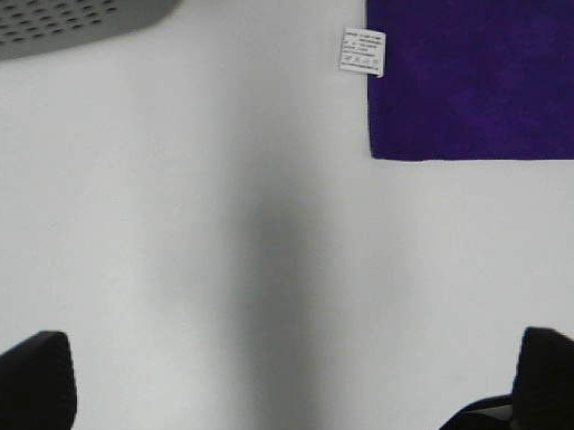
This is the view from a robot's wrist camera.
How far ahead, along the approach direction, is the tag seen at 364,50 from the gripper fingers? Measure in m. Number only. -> 0.265
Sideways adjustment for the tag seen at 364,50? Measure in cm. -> 4.7 to the right
